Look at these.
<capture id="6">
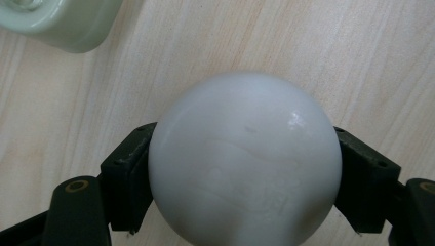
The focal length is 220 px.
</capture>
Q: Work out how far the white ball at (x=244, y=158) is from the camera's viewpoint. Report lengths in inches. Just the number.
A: 2.6
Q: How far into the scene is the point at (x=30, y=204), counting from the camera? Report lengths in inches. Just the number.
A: 5.3
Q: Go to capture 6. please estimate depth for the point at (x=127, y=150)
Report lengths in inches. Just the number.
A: 2.9
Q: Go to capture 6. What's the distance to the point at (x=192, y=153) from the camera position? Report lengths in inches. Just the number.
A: 2.7
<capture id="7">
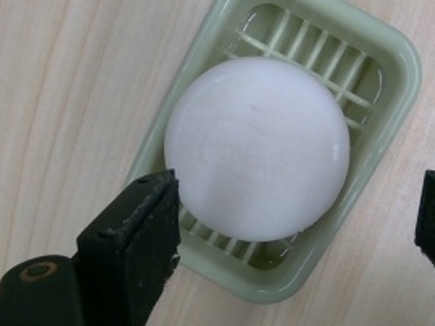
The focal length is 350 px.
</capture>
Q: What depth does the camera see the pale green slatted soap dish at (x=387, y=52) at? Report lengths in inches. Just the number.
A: 5.2
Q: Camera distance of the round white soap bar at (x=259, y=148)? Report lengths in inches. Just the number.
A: 4.5
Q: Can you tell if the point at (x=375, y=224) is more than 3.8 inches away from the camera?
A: Yes
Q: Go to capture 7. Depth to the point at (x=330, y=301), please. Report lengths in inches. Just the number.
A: 6.7
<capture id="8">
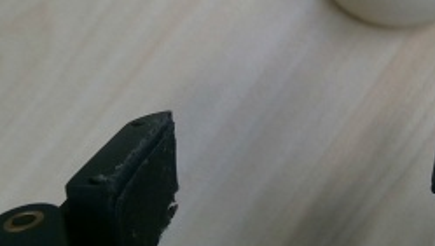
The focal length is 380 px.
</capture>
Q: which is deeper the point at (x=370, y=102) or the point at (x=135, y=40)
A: point at (x=135, y=40)
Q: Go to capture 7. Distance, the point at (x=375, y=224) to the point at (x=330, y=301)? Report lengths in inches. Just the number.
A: 1.8
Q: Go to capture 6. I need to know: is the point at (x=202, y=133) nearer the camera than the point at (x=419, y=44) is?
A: Yes
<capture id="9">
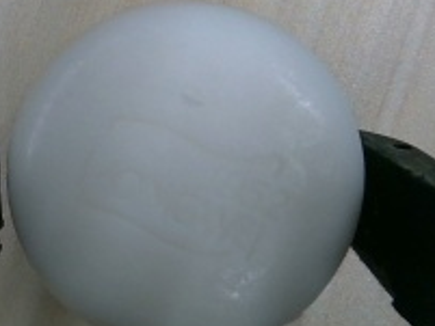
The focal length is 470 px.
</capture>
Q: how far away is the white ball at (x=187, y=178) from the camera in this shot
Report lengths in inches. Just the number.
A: 3.2
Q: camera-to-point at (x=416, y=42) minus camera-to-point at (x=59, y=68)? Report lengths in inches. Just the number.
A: 1.8
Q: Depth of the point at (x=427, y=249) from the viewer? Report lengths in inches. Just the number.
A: 3.2
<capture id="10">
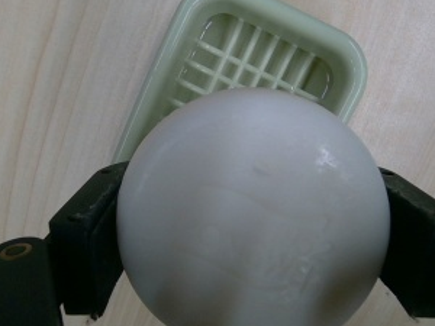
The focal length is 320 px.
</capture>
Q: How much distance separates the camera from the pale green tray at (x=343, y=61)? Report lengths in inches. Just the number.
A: 5.3
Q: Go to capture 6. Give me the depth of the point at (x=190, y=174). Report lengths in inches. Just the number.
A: 2.7
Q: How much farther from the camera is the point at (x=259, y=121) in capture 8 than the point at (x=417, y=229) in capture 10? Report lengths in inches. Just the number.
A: 2.9
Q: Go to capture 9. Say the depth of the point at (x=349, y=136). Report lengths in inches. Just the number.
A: 3.3
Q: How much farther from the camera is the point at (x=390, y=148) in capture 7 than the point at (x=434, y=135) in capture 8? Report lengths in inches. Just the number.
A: 1.1
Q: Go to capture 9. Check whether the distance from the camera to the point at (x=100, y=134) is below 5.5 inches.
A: Yes
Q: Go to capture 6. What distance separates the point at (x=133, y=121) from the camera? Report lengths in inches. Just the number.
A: 4.9
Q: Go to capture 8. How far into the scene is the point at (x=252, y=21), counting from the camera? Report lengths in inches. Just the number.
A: 6.2
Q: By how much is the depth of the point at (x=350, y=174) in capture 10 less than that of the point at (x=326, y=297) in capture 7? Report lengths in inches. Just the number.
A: 3.9
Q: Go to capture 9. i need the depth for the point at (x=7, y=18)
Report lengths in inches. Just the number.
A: 4.1
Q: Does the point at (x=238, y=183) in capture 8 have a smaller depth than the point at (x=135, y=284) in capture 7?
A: No
